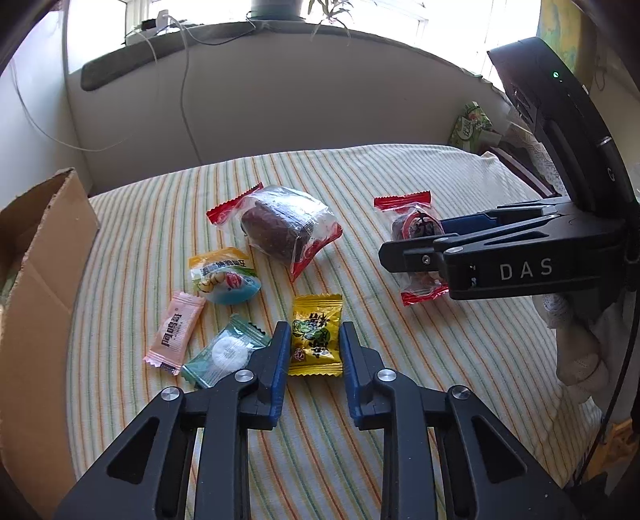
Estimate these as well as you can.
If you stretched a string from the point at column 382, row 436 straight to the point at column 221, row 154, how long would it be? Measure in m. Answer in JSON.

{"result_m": 0.606}

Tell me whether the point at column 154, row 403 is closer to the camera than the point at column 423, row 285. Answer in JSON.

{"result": true}

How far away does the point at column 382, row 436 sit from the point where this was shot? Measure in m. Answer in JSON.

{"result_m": 0.093}

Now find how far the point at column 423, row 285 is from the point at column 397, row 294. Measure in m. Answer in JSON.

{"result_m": 0.018}

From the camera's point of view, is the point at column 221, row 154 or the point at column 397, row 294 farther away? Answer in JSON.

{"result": "point at column 221, row 154"}

